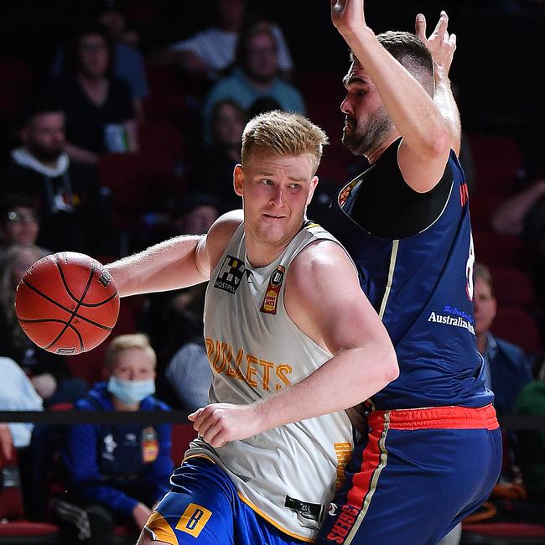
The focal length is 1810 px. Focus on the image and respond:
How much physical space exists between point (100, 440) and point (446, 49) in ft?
12.1

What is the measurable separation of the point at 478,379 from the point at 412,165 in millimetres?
774

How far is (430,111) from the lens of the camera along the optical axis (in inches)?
188

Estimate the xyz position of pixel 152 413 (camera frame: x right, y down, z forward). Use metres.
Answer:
(-0.53, 0.62, 7.96)

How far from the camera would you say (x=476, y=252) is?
1333cm

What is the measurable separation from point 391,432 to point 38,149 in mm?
7841

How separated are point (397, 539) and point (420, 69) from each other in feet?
4.68

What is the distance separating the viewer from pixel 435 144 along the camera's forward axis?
4.80 metres

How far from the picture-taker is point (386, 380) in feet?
15.0

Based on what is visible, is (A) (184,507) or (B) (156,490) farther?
(B) (156,490)

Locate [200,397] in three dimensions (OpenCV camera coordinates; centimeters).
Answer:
(-39, 69, 994)

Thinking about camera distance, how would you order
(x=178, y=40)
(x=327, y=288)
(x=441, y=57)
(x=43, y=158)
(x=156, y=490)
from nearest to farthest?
(x=327, y=288)
(x=441, y=57)
(x=156, y=490)
(x=43, y=158)
(x=178, y=40)

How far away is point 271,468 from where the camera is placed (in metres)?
5.22

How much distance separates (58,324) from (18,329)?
4811 mm

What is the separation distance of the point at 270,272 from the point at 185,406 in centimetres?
484

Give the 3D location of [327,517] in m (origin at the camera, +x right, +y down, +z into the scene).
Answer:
(0.16, 0.70, 5.17)

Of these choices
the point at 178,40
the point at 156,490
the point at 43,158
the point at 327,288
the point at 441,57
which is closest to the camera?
the point at 327,288

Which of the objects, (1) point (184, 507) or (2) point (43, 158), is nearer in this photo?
(1) point (184, 507)

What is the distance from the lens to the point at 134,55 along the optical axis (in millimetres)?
15009

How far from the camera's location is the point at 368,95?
538 centimetres

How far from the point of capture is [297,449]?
17.3ft

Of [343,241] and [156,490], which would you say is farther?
[156,490]

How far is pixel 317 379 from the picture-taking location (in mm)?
4500
